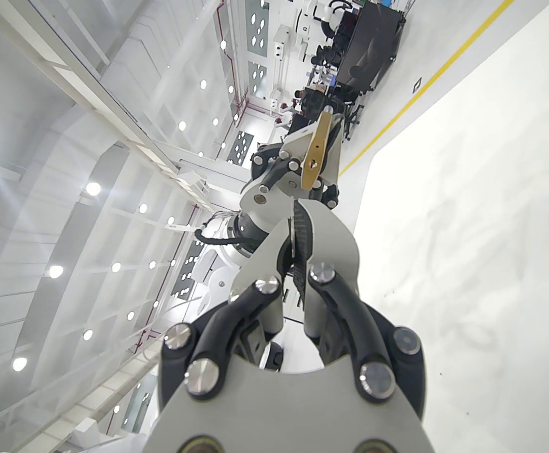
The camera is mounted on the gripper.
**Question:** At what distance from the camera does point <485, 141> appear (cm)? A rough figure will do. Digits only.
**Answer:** 27

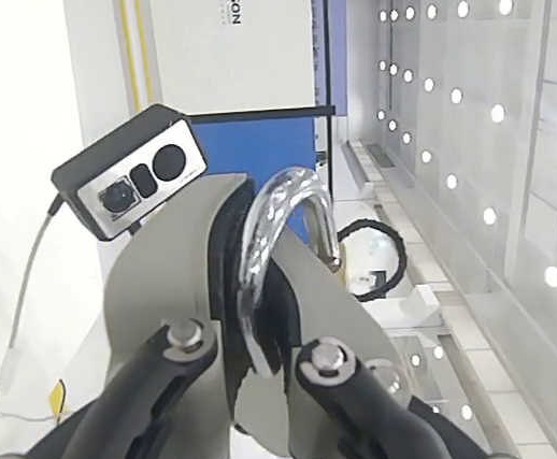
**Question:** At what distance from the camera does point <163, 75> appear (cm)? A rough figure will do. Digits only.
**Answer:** 316

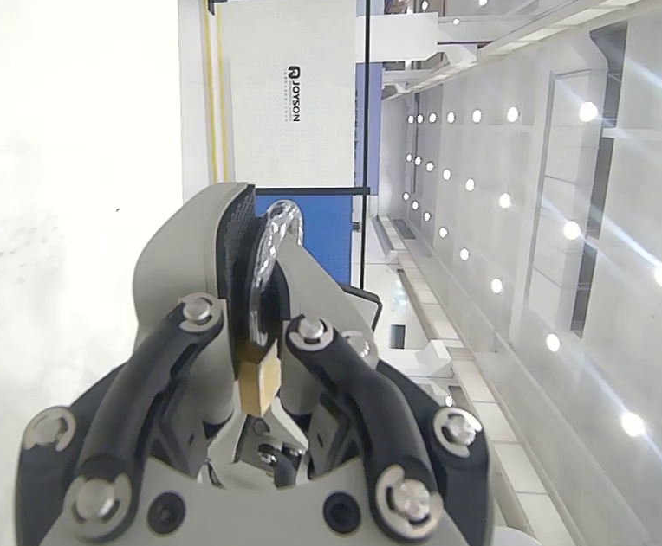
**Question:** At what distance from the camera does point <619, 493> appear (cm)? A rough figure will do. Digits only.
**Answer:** 542

